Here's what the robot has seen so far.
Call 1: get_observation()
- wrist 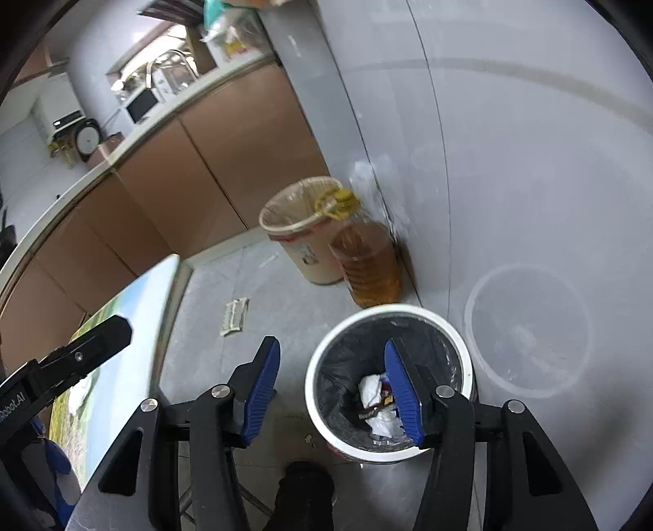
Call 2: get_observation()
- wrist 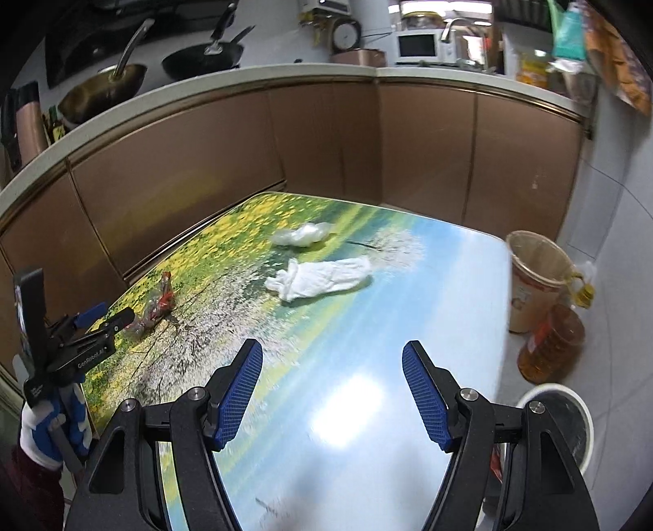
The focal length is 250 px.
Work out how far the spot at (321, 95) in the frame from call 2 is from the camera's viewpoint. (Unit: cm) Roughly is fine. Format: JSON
{"estimate_cm": 70}
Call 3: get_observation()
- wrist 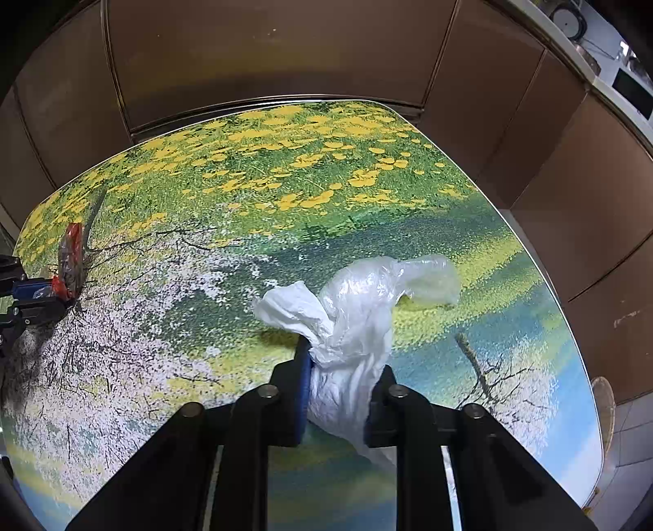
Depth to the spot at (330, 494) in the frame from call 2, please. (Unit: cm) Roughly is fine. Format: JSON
{"estimate_cm": 15}
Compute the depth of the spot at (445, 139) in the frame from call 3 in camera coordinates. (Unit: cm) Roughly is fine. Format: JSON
{"estimate_cm": 49}
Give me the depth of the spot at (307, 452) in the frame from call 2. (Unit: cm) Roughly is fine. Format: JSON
{"estimate_cm": 18}
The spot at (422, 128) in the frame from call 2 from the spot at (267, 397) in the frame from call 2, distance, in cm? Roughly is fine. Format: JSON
{"estimate_cm": 110}
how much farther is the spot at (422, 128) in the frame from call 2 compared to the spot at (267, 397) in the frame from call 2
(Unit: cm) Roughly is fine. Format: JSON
{"estimate_cm": 67}
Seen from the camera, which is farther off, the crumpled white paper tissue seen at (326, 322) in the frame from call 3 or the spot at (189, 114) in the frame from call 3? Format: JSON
{"estimate": "spot at (189, 114) in the frame from call 3"}
